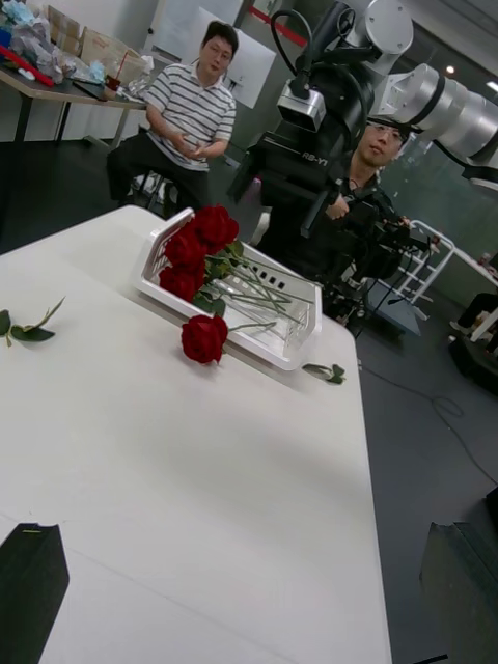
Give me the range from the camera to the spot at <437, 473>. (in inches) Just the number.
89.1
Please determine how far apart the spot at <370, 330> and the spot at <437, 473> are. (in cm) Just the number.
150.9
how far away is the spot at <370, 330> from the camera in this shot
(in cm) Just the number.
353.6
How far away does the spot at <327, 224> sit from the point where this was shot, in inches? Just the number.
44.3
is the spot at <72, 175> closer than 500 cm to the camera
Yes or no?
Yes.
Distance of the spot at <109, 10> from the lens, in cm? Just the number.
290.8
